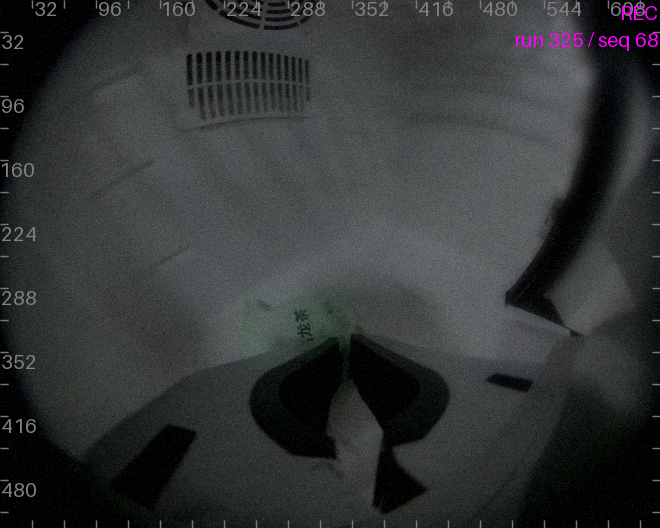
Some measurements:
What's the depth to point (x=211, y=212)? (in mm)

176 millimetres

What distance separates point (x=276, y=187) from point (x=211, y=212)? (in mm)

100 millimetres

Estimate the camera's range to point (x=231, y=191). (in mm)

179 millimetres

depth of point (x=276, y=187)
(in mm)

209 millimetres

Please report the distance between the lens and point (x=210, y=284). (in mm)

211 millimetres

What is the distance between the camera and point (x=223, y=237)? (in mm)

197 millimetres

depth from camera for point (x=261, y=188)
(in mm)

199 millimetres

